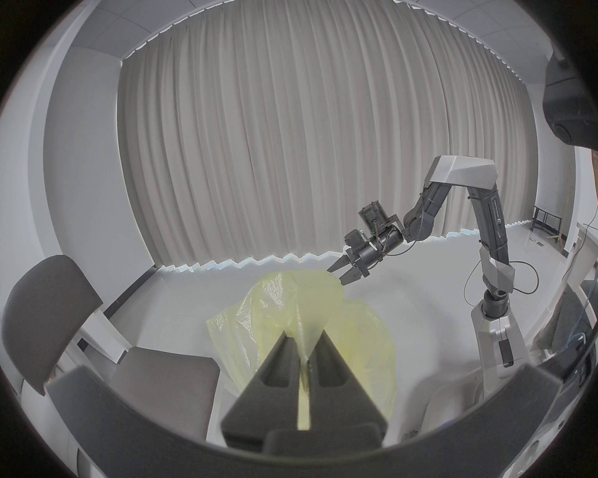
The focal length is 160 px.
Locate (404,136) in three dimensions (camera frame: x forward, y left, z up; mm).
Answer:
(1101, -907, 900)

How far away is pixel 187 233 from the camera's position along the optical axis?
1.420 metres

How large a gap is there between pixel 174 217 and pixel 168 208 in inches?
4.53

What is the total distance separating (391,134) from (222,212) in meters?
1.628

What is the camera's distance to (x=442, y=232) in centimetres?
146.3

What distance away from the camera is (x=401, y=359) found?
580 millimetres

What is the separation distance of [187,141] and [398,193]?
1948mm

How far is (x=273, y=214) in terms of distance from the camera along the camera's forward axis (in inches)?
54.52

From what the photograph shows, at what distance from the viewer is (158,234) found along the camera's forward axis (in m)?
1.444

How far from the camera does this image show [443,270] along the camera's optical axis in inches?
41.11

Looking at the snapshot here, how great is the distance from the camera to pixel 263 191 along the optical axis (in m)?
1.325

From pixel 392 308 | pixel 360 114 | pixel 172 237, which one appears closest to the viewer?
pixel 392 308

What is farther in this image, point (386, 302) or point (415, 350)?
point (386, 302)

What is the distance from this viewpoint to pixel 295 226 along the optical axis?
1425 mm

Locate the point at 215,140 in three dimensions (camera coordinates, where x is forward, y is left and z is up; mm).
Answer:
(1140, 718, 844)

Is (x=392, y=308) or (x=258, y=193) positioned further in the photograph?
(x=258, y=193)

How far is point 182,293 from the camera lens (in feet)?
4.031

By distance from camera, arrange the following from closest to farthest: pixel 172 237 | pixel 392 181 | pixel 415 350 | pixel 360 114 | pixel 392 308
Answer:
1. pixel 415 350
2. pixel 392 308
3. pixel 360 114
4. pixel 392 181
5. pixel 172 237

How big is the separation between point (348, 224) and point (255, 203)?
86.4 cm

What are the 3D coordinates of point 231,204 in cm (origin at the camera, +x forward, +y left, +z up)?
(138.9, 62.1, 32.7)

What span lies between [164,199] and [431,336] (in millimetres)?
2318

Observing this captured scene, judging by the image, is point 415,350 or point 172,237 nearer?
point 415,350

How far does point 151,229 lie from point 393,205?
2556mm
